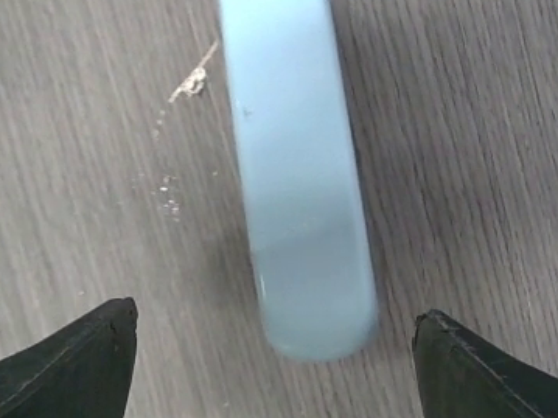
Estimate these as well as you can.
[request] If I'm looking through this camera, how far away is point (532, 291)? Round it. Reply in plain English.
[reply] I'd say 19 cm.
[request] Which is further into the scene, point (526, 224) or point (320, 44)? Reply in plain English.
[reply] point (526, 224)
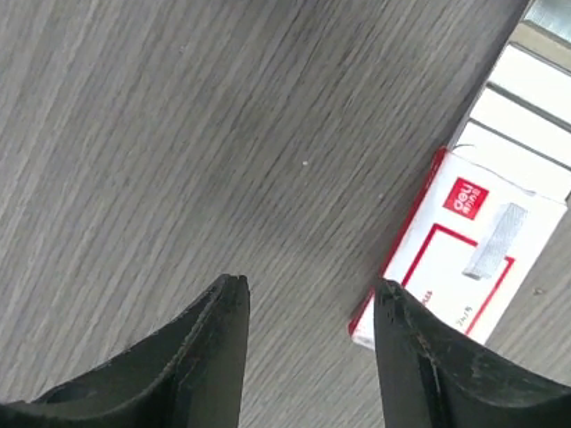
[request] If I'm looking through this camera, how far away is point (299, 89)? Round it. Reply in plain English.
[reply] I'd say 17 cm.
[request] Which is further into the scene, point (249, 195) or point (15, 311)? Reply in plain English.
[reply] point (15, 311)
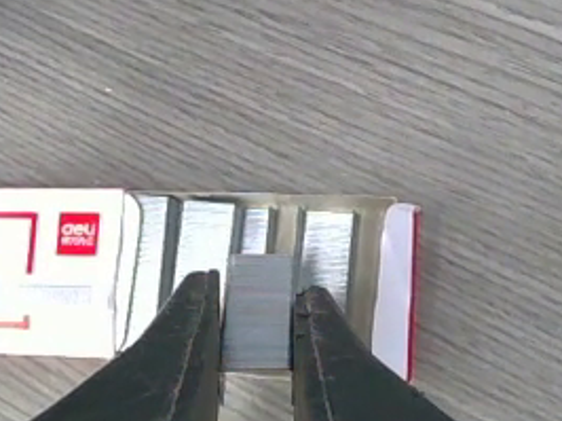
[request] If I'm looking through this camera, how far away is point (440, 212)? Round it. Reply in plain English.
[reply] I'd say 18 cm.
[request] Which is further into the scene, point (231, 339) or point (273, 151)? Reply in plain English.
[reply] point (273, 151)
